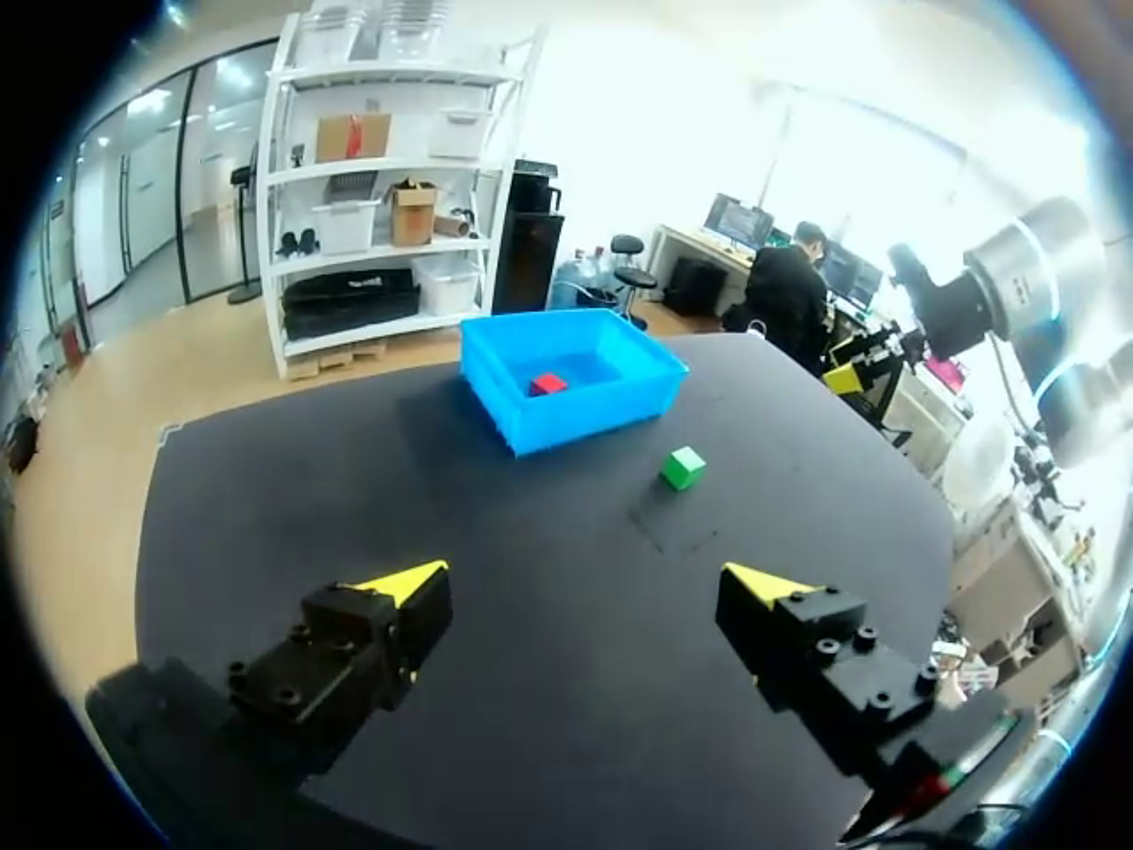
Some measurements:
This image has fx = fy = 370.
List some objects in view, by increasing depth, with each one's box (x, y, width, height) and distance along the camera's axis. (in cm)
green cube: [662, 446, 44, 45]; 36.5 cm
red cube: [529, 374, 39, 23]; 40.6 cm
blue plastic bin: [460, 310, 229, 145]; 51.7 cm
white metal shelf: [267, 156, 238, 30]; 91.0 cm
white plastic bin: [313, 200, 66, 55]; 109.7 cm
white plastic bin: [428, 110, 64, 49]; 111.6 cm
brown cardboard box: [389, 181, 48, 65]; 119.3 cm
wooden pallet: [287, 340, 99, 41]; 137.9 cm
white metal shelf: [271, 237, 219, 39]; 142.4 cm
white plastic bin: [411, 255, 69, 60]; 165.5 cm
white metal shelf: [283, 310, 200, 48]; 167.5 cm
computer monitor: [821, 241, 61, 69]; 204.6 cm
black stool: [611, 234, 48, 95]; 228.4 cm
computer monitor: [705, 195, 69, 55]; 235.5 cm
white desk: [646, 225, 108, 90]; 269.5 cm

